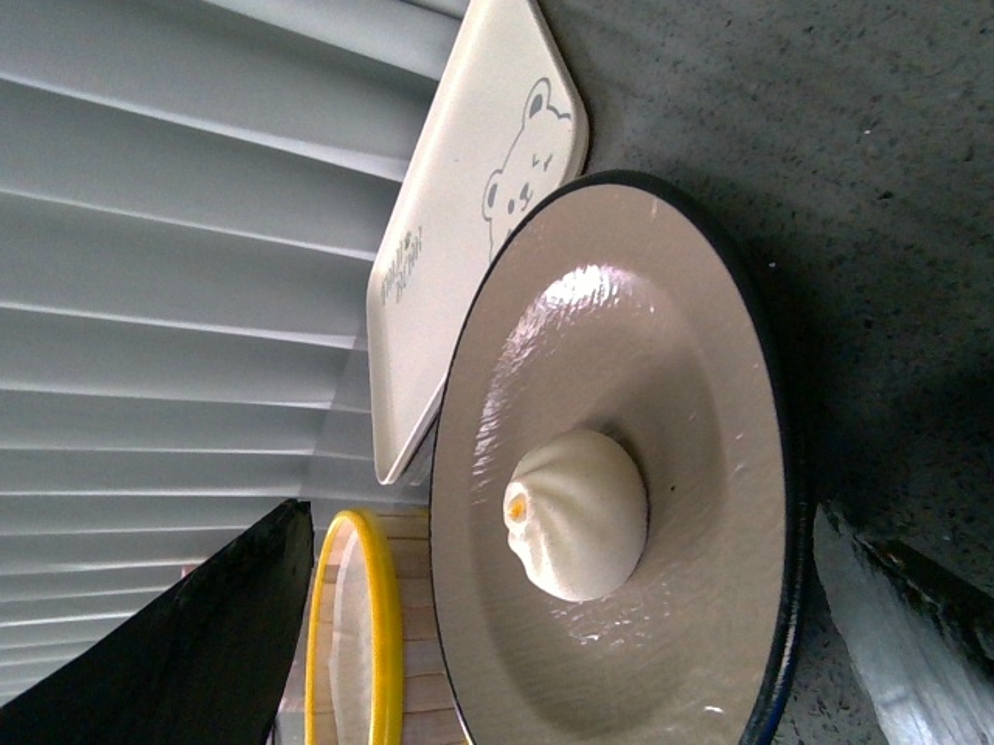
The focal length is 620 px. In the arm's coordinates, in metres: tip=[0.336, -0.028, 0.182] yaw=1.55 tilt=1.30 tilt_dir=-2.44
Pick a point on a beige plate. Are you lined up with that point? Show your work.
Beige plate: at (609, 325)
Where the gripper would land if lowered vertically: (954, 535)
Error right in the image ≈ -0.093 m
Error up in the image ≈ 0.079 m
Image right, in the arm's axes = (cos(yaw), sin(yaw)) = (cos(1.55), sin(1.55)) = (0.021, 1.000)
Image up, in the arm's axes = (-sin(yaw), cos(yaw)) = (-1.000, 0.021)
Move = error right × image right + error up × image up = -0.093 × (0.021, 1.000) + 0.079 × (-1.000, 0.021) = (-0.081, -0.091) m
Target = tip + move = (0.336, -0.028) + (-0.081, -0.091) = (0.255, -0.119) m
Distance to move = √((-0.081)² + (-0.091)²) = 0.122 m
Lined up (within 0.02 m)? 0.122 ≥ 0.02, so no
